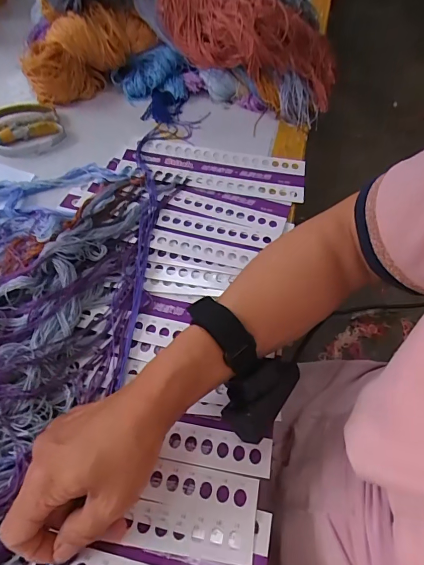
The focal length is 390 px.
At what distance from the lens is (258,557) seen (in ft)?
0.88

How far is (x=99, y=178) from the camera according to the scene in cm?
48.8

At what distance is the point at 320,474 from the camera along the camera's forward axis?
1.147 ft

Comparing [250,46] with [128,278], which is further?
[250,46]

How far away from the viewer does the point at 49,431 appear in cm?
27.6

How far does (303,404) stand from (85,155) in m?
0.44

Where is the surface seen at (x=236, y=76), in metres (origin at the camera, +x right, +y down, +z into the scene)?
(0.038, -0.316, 0.592)

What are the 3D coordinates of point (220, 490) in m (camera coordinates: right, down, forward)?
(0.007, 0.162, 0.301)

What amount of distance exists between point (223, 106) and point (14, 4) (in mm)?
554

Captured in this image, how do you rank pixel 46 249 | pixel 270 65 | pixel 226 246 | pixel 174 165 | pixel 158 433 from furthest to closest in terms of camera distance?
pixel 270 65, pixel 174 165, pixel 226 246, pixel 46 249, pixel 158 433

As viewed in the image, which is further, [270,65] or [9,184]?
[270,65]

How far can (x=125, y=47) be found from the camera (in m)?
0.59

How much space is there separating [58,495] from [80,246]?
236 millimetres

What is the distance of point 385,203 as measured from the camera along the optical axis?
273 mm

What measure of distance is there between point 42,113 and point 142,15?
0.22 meters

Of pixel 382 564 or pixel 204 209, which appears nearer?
pixel 382 564

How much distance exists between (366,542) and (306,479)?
0.255 ft

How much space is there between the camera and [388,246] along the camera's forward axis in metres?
0.28

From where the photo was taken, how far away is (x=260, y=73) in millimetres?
577

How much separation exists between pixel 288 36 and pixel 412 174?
1.407 ft

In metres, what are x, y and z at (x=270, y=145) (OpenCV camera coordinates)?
(0.084, -0.196, 0.557)

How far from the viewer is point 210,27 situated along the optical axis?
1.838 ft

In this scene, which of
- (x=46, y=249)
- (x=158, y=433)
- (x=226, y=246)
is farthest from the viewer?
(x=226, y=246)
